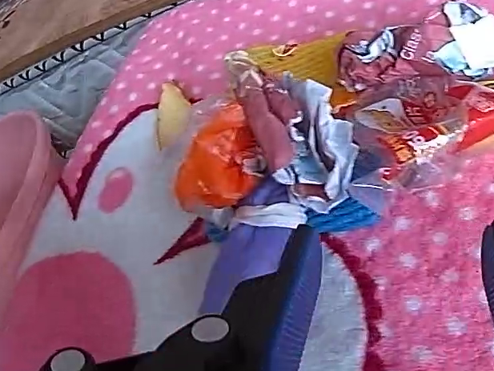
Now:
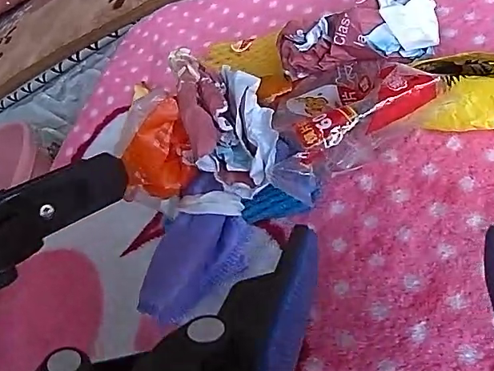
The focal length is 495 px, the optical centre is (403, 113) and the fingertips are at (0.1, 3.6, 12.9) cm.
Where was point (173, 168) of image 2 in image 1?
[232, 176]
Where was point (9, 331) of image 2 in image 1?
[21, 333]
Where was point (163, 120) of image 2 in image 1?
[226, 126]
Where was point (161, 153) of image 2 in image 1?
[221, 160]
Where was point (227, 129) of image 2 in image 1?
[299, 139]
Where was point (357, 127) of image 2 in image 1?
[446, 145]
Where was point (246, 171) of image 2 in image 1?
[320, 184]
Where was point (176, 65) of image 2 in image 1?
[234, 68]
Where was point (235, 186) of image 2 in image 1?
[308, 199]
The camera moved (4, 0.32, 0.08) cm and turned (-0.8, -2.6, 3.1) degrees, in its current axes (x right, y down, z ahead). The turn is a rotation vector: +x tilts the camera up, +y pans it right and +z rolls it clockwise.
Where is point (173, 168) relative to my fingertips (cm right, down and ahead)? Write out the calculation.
In image 1: (232, 176)
Lens distortion: too large to triangulate
Depth by eye ≈ 19.8 cm
Right of the camera ≈ -10.1 cm
Down from the camera ≈ 2.4 cm
From the fingertips = (right, down, depth) - fingertips = (-10.1, 2.4, 19.8) - (0.1, 3.6, 12.9) = (-10.2, -1.2, 6.9) cm
Between the fingers? no
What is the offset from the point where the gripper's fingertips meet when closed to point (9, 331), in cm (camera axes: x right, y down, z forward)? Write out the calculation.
In image 1: (21, 333)
Lens distortion: too large to triangulate
Depth by eye ≈ 20.4 cm
Right of the camera ≈ -23.8 cm
Down from the camera ≈ 13.1 cm
From the fingertips = (right, down, depth) - fingertips = (-23.8, 13.1, 20.4) - (0.1, 3.6, 12.9) = (-23.9, 9.5, 7.5) cm
Between the fingers? no
